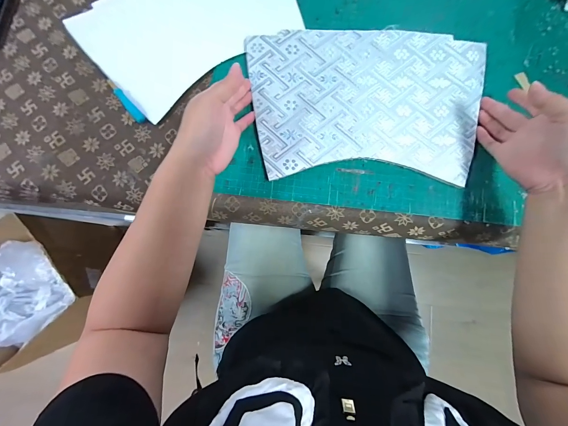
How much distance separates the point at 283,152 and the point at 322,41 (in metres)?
0.178

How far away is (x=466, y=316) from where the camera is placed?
3.453 feet

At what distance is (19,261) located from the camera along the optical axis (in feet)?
2.517

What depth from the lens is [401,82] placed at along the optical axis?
364 millimetres

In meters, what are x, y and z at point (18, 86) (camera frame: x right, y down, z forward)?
(-0.385, -0.183, 0.375)

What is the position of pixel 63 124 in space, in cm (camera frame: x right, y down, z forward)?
(-30.9, -12.5, 36.3)

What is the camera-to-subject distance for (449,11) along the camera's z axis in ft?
1.260

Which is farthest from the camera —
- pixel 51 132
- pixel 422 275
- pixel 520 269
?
pixel 422 275

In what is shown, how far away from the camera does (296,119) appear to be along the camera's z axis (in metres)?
0.359

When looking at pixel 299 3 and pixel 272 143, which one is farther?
pixel 299 3

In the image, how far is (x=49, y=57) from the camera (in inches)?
14.95

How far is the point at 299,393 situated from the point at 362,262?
12.69 inches

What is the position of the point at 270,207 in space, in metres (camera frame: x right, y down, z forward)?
(-0.019, -0.007, 0.355)

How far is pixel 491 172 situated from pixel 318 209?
240 mm

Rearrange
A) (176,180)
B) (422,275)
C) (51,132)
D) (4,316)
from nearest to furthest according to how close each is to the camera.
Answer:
(176,180), (51,132), (4,316), (422,275)

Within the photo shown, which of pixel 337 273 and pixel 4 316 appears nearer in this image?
pixel 337 273

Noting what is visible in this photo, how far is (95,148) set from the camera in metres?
0.365

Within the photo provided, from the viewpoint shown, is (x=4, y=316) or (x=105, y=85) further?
(x=4, y=316)

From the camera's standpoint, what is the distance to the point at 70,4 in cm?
39.3

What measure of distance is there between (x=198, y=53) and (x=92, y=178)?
0.249 m

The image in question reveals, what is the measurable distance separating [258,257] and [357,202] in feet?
0.720

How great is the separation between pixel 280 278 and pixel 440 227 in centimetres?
28.3

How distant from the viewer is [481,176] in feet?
1.152
